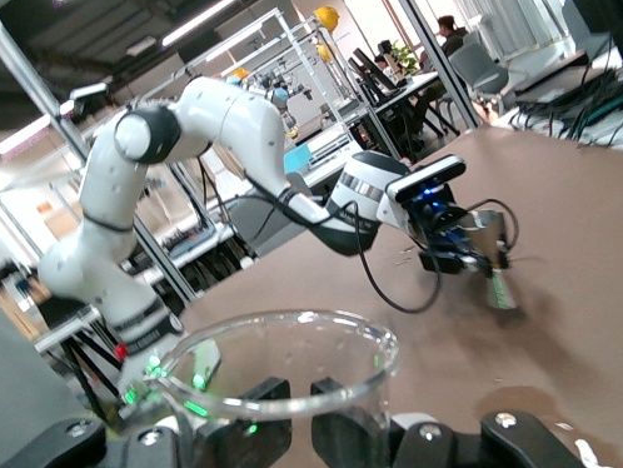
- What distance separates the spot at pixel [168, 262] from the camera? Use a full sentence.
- In this image, the depth of the spot at pixel [168, 262] is roughly 173.0 cm.
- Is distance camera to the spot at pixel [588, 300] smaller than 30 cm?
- No.
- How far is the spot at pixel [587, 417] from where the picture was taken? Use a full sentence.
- The spot at pixel [587, 417] is at a depth of 44.2 cm.
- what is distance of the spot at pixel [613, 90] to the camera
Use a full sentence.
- The camera sees the spot at pixel [613, 90] at a depth of 104.2 cm.
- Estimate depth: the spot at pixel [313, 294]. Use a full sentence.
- The spot at pixel [313, 294] lies at roughly 112.2 cm from the camera.
